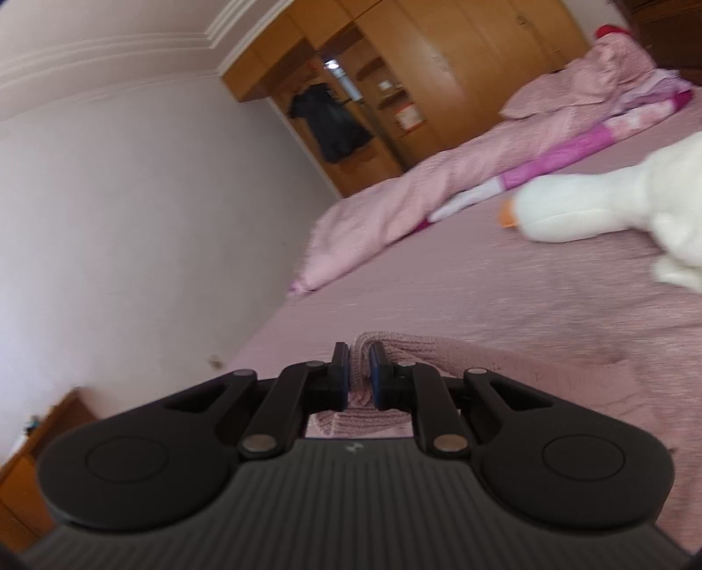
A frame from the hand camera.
distance from camera to point (181, 34): 2.06 m
less depth (point (329, 147) vs point (213, 252)): point (213, 252)
point (406, 23) z distance from camera: 2.22 m
depth of point (609, 142): 0.72 m
